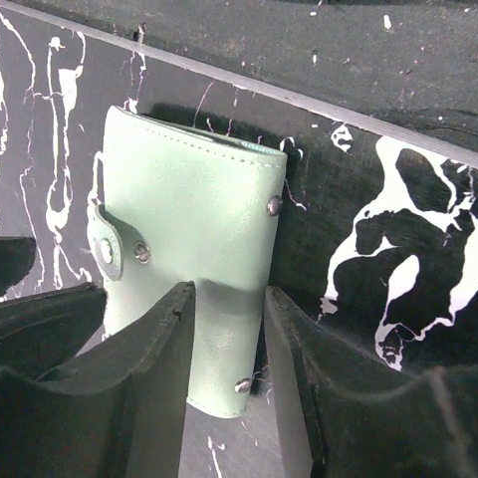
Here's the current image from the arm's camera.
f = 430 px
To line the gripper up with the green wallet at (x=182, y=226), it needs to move 1.5 cm to the left.
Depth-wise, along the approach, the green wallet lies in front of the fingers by 1.6 cm.
